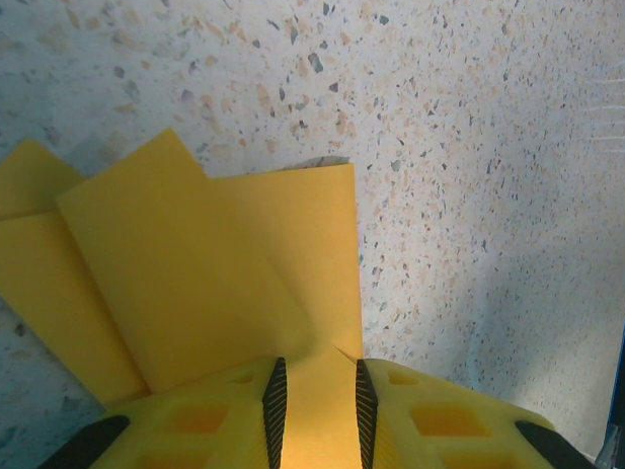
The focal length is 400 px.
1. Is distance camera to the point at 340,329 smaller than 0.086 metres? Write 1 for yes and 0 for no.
0
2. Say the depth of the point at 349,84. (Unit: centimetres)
Approx. 9.9 centimetres
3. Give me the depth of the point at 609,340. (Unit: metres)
Approx. 0.399 metres
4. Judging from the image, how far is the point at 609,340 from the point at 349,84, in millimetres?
Approx. 446 millimetres
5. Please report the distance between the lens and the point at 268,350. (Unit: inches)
Approx. 3.6 inches
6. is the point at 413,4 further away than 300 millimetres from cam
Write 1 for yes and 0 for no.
0
